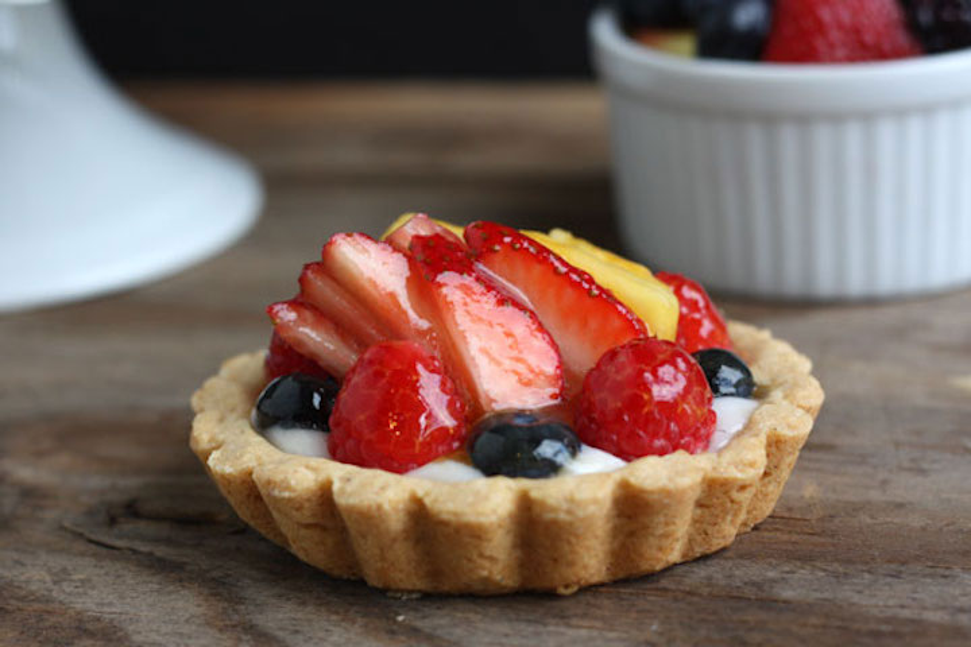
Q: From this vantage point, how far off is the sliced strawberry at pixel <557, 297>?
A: ~30.1 cm.
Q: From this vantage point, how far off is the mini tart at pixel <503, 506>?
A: ~28.1 cm.
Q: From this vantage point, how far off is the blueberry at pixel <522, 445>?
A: ~28.5 cm.
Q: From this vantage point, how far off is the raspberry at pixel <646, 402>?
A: ~28.8 cm.
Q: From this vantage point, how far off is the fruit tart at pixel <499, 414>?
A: ~29.3 cm.
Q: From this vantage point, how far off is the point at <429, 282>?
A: ~29.9 cm.
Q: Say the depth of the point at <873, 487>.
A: ~32.1 cm.
